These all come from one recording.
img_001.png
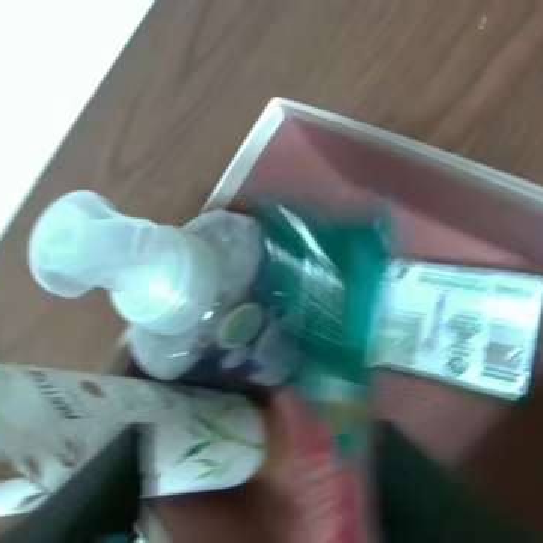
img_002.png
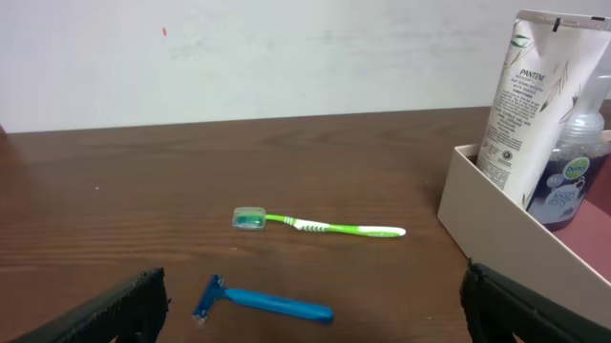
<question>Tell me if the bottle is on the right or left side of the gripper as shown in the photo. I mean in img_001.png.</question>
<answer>left</answer>
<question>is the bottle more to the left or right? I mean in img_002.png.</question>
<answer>right</answer>
